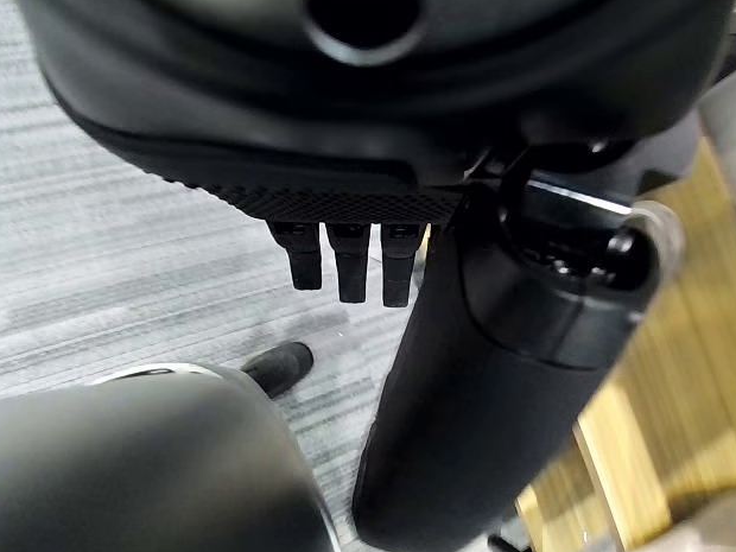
What's the distance to the spot at (508, 73) from the camera position? [centimetres] Just the number. 4.4
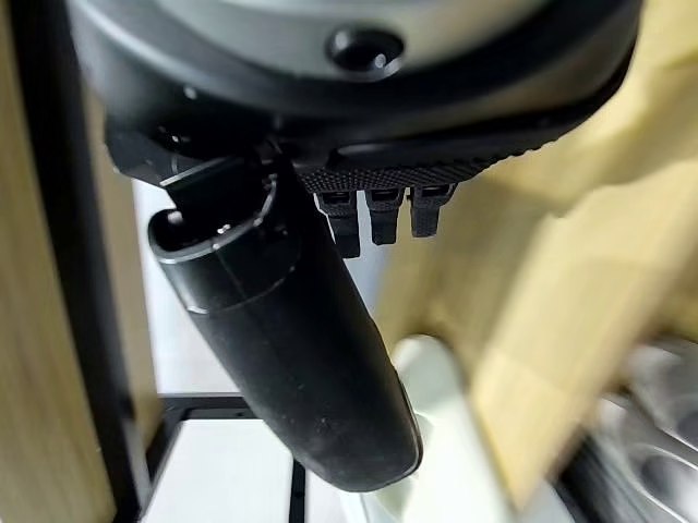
What's the distance to the spot at (496, 28) from the camera position? [centimetres] Just the number. 4.1
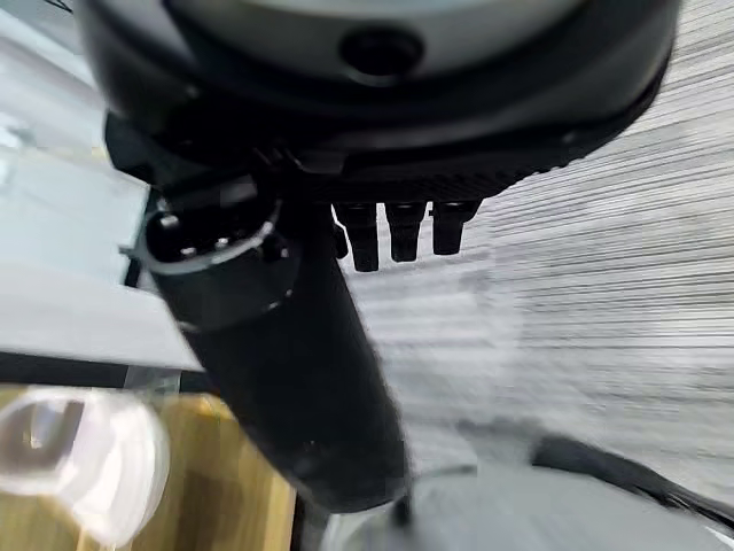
What's the distance to the spot at (262, 350) from the camera position? [centimetres] Just the number. 6.8
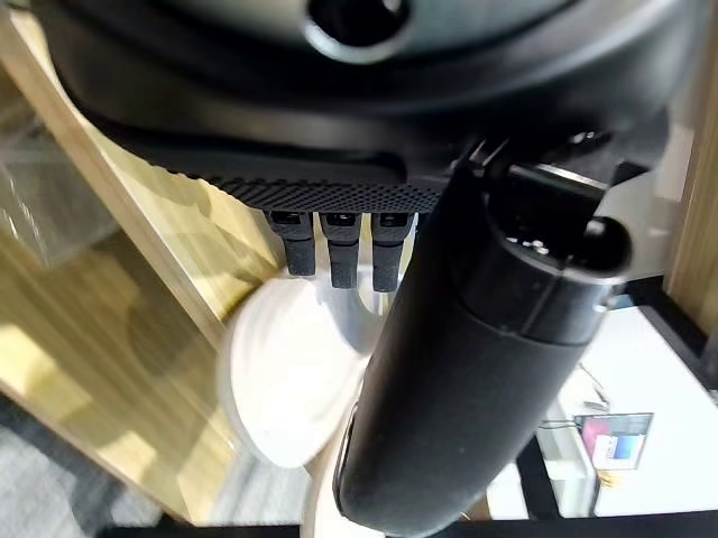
What's the distance to the spot at (140, 174) from the camera position? [centimetres] Just the number. 14.7
